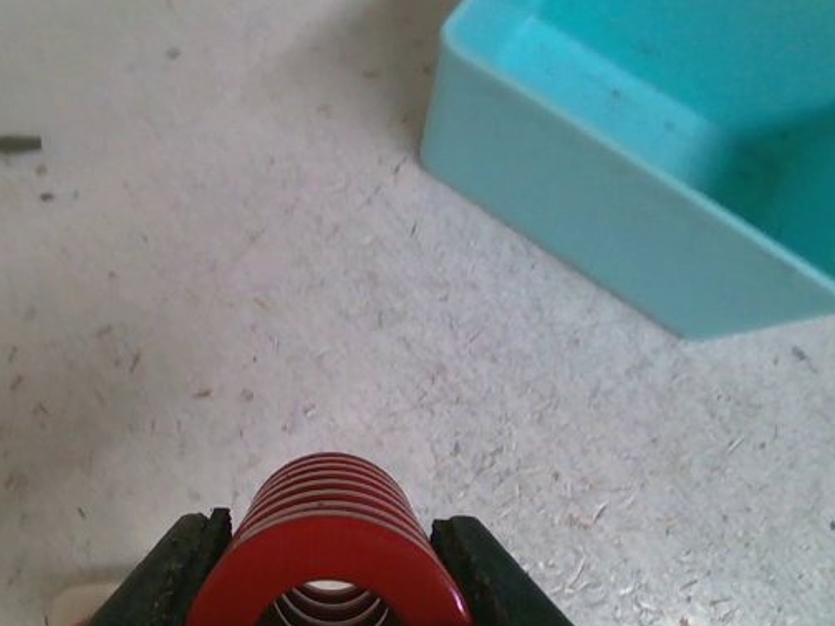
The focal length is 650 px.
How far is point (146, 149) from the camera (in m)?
0.248
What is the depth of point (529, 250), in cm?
24.9
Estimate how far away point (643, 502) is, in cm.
22.4
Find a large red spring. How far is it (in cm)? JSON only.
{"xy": [328, 611], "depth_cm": 9.9}
